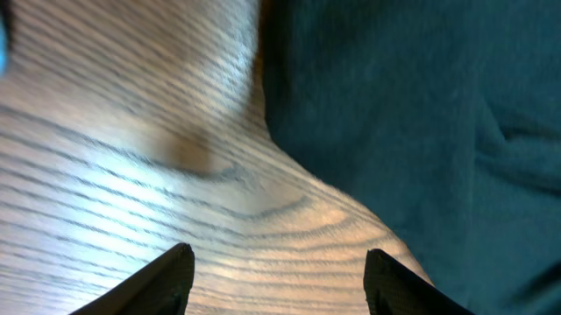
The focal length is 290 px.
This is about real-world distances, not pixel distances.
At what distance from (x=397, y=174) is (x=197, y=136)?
0.096 m

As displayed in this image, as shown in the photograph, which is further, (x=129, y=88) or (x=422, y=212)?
(x=422, y=212)

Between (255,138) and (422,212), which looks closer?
(255,138)

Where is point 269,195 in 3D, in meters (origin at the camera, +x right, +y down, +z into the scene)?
(-0.005, 0.017, 0.132)

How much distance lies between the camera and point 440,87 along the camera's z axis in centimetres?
12.5

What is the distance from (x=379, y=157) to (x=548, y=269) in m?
0.195

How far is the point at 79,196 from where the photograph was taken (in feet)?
0.363

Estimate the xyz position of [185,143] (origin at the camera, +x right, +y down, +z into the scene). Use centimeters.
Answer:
(-3.8, -0.6, 11.2)

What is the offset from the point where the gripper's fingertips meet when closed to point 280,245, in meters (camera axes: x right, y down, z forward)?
(0.000, 0.011, 0.050)

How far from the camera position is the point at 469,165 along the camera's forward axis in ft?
0.488

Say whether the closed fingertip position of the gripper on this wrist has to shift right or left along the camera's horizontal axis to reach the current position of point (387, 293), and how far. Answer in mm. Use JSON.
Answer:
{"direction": "right", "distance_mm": 30}

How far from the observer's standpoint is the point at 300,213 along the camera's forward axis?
0.140 meters

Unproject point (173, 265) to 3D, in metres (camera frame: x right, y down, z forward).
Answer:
(-0.029, 0.029, 0.078)

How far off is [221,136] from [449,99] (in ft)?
0.339

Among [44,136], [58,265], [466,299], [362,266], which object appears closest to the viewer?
[44,136]

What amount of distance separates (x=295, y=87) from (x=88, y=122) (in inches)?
3.01

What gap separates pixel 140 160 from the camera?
0.363 ft

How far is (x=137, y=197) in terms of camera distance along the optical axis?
11.6 cm

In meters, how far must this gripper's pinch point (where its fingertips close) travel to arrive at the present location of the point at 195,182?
0.049

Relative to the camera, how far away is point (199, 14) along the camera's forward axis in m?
0.096

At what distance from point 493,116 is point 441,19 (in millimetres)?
61

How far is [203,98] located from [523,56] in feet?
0.481

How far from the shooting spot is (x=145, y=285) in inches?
2.51

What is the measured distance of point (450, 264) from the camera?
0.587 feet

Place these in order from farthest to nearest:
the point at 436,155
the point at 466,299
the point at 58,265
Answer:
the point at 466,299
the point at 436,155
the point at 58,265

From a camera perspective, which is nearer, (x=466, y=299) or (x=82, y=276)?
(x=82, y=276)

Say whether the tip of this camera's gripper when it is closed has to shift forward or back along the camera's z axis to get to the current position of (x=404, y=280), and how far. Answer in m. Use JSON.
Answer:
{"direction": "back", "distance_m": 0.026}
